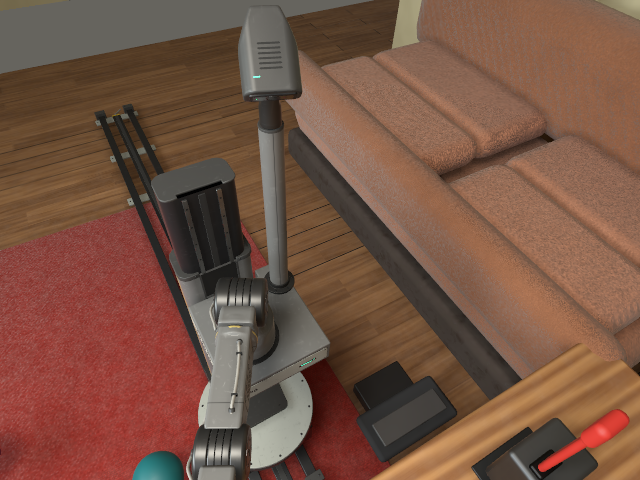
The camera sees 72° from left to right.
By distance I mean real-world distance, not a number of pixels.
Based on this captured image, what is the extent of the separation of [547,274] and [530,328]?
197mm

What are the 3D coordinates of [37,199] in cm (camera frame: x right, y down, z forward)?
(-173.2, -24.8, 268.6)

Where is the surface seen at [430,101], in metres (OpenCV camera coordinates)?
(0.553, -0.694, 2.195)

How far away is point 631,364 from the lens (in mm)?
1545

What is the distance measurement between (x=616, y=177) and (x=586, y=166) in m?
0.12

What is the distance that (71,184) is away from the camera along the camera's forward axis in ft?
9.13

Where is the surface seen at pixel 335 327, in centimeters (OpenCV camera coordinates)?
(7.7, 43.7, 219.1)

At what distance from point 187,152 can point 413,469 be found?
2560 mm

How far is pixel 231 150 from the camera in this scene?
307.0cm

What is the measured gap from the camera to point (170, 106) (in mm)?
3392

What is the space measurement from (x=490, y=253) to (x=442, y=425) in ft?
2.78

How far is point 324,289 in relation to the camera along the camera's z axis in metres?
2.34

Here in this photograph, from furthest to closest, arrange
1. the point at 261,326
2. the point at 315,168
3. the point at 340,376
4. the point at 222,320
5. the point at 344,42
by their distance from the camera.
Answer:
the point at 344,42 > the point at 315,168 > the point at 340,376 > the point at 261,326 > the point at 222,320

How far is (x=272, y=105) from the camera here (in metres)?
0.81

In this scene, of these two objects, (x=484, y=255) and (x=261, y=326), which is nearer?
(x=261, y=326)

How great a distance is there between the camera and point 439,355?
2.11 meters

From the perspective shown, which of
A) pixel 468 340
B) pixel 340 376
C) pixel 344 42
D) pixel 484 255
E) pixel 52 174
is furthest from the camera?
pixel 344 42

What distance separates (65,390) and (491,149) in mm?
2193

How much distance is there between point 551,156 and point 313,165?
125.6cm

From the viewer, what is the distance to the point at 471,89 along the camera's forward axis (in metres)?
2.23

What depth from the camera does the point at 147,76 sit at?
3.66 metres

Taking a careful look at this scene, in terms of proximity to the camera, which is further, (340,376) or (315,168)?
(315,168)
